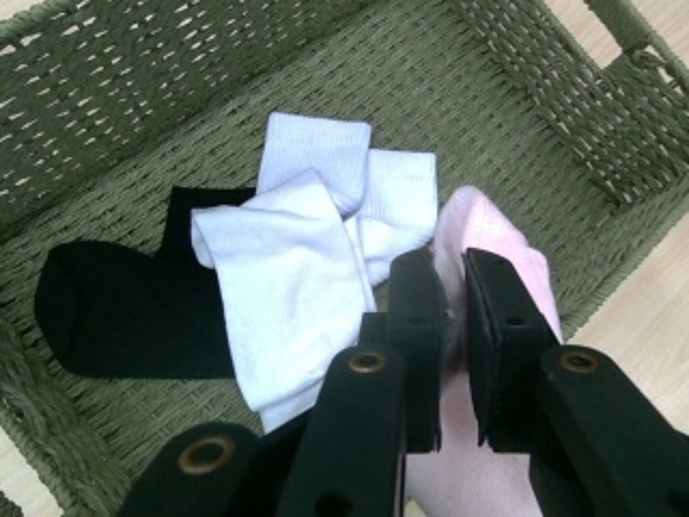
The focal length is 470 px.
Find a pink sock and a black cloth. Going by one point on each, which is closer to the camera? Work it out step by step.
Pink sock: pixel (463, 481), depth ≈ 10.0 cm
Black cloth: pixel (128, 306), depth ≈ 26.9 cm
Comparison: 10.0 < 26.9
Answer: pink sock
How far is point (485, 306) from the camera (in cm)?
8.7
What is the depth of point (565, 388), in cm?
6.5
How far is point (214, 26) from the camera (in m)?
0.268
